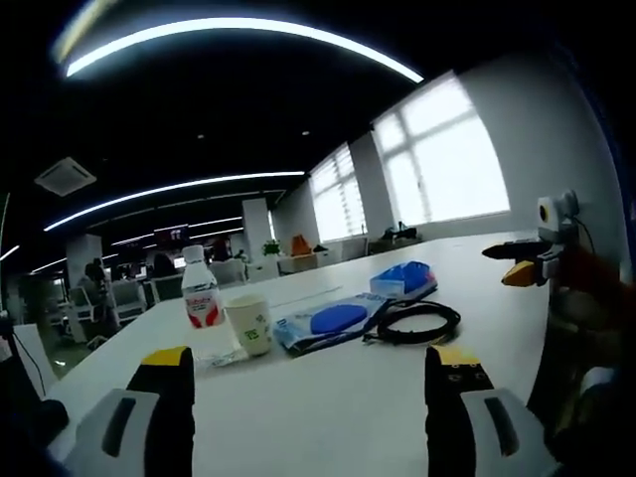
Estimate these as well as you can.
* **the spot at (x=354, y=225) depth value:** 3.90 meters.
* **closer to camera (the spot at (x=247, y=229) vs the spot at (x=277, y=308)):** The spot at (x=277, y=308).
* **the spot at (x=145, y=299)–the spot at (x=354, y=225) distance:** 3.77 meters.
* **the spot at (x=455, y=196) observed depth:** 2.03 meters.
